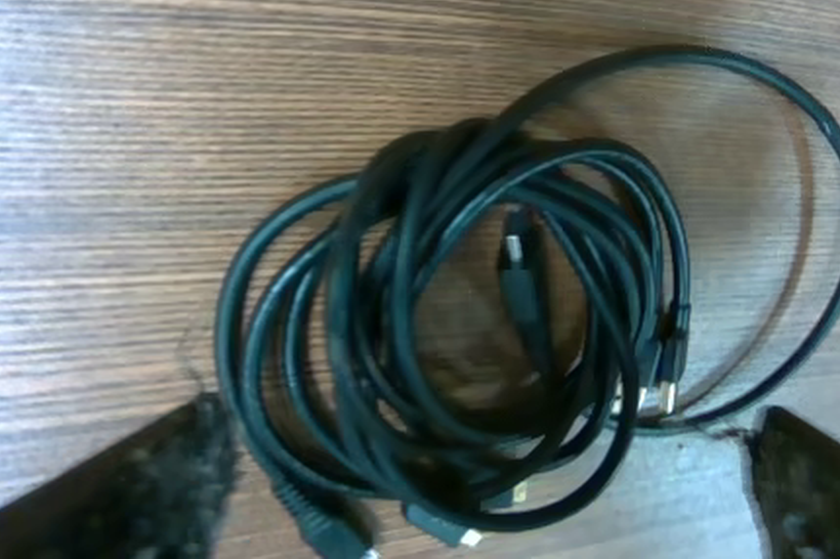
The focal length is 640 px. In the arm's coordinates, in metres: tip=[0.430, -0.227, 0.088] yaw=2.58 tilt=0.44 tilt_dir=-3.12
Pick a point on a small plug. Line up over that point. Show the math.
Small plug: pixel (446, 530)
Going straight down, the gripper lands at: (395, 285)
Gap right in the image ≈ 0.015 m
Gap up in the image ≈ -0.082 m
Image right, in the arm's axes = (cos(yaw), sin(yaw)) = (cos(2.58), sin(2.58)) = (-0.846, 0.533)
Image up, in the arm's axes = (-sin(yaw), cos(yaw)) = (-0.533, -0.846)
Move = gap right * image right + gap up * image up = 0.015 * (-0.846, 0.533) + (-0.082) * (-0.533, -0.846) = (0.031, 0.077) m
New position = tip + move = (0.430, -0.227) + (0.031, 0.077) = (0.461, -0.150) m
Distance to move = sqrt(0.031^2 + 0.077^2) = 0.083 m
Lined up already (within 0.02 m)? 0.083 >= 0.02, so no
